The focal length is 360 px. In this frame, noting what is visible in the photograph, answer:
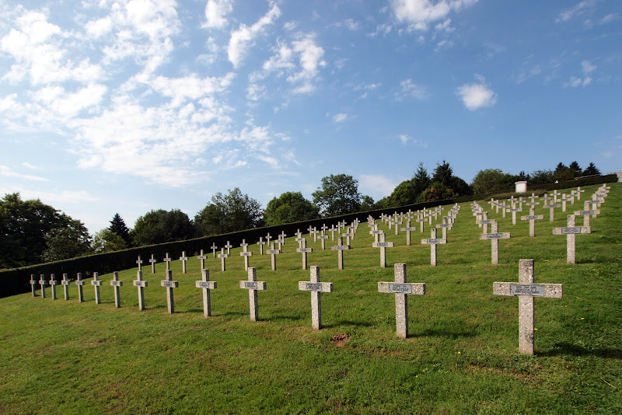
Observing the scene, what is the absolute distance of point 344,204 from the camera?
7262 cm

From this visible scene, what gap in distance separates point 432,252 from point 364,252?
4.66 m

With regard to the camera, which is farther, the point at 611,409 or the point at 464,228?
the point at 464,228

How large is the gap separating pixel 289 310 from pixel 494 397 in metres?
4.86

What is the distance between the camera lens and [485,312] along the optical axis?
6367 mm

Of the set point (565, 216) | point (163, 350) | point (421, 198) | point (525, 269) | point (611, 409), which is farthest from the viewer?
point (421, 198)

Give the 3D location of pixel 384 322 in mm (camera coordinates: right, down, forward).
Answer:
(1351, 2109, 6555)

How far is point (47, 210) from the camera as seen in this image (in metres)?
44.3

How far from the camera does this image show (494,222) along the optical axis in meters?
11.0

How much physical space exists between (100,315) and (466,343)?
994 centimetres

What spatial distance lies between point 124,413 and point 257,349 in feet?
6.96

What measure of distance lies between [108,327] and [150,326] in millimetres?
1365

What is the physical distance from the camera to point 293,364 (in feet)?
17.4

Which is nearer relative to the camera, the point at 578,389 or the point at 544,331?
the point at 578,389

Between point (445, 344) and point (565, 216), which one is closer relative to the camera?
point (445, 344)

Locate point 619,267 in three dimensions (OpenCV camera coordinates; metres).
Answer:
(6.77, 1.32, 7.82)

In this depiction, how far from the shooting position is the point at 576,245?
33.1 ft

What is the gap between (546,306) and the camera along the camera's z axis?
20.1ft

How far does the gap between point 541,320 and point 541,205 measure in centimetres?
2340

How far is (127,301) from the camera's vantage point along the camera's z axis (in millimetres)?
12148

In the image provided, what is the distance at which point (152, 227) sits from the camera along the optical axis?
2346 inches

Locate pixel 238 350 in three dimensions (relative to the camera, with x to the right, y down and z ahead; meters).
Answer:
(-1.25, 2.46, 6.12)

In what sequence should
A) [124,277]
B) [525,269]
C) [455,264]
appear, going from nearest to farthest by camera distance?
[525,269]
[455,264]
[124,277]
